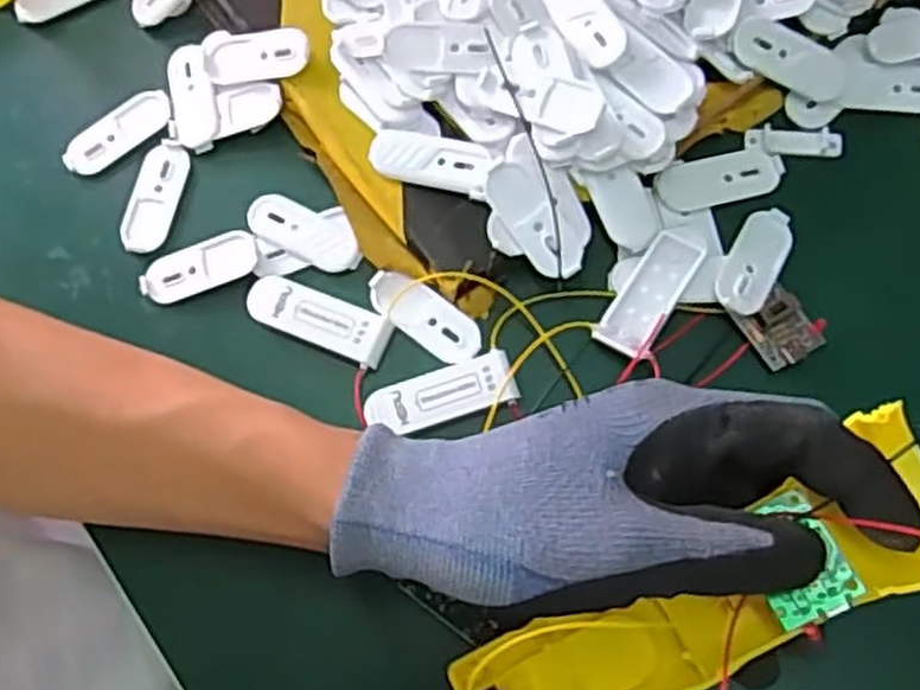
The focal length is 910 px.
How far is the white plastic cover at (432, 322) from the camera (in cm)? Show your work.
Edge pixels: (372, 277), (477, 355)
True span ≈ 5.1 cm
Span in the image = √((477 - 372)² + (355 - 277)²) = 131 px
Depth = focal length × true span / span in the image = 910 × 5.1 / 131 = 35.4 cm
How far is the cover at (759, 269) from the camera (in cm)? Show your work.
Edge pixels: (780, 210), (729, 312)
True span ≈ 4.3 cm
Span in the image = √((780 - 729)² + (312 - 210)²) = 114 px
Depth = focal length × true span / span in the image = 910 × 4.3 / 114 = 34.3 cm
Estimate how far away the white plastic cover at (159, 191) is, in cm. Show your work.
Edge pixels: (173, 143), (135, 254)
True span ≈ 4.9 cm
Span in the image = √((173 - 135)² + (254 - 143)²) = 117 px
Depth = focal length × true span / span in the image = 910 × 4.9 / 117 = 38.1 cm
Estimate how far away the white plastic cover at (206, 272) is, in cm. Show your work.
Edge pixels: (140, 291), (257, 247)
True span ≈ 5.0 cm
Span in the image = √((257 - 140)² + (291 - 247)²) = 125 px
Depth = focal length × true span / span in the image = 910 × 5.0 / 125 = 36.4 cm
